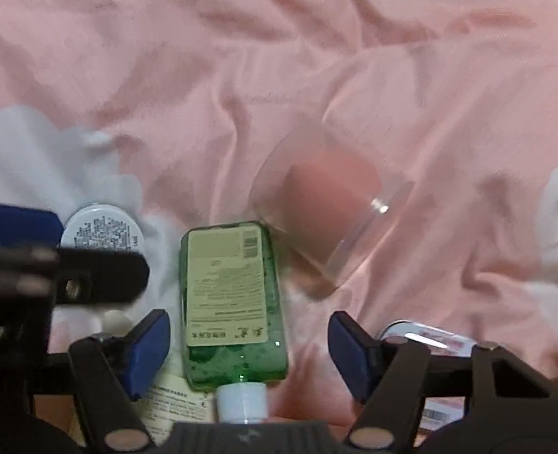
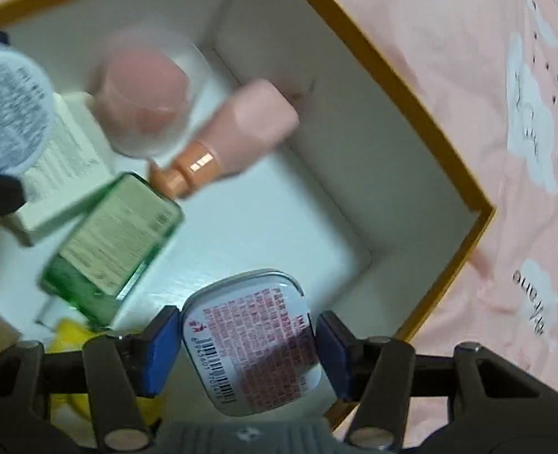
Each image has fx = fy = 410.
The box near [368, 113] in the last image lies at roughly twenty-four centimetres from the camera.
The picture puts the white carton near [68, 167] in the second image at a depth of twenty centimetres.
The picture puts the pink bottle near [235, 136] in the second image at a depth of twenty-four centimetres.
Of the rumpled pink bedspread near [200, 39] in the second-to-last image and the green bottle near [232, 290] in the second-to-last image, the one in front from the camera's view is the green bottle.
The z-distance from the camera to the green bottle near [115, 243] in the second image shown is twenty centimetres.
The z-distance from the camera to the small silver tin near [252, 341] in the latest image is thirteen centimetres.
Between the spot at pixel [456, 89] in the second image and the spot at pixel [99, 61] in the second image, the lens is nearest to the spot at pixel [99, 61] in the second image.
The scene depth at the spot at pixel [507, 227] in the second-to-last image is nineteen centimetres.
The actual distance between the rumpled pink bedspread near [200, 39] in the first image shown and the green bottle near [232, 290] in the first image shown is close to fourteen centimetres.
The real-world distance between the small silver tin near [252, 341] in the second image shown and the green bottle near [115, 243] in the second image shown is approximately eleven centimetres.
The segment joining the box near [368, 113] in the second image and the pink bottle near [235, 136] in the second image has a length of eight centimetres.
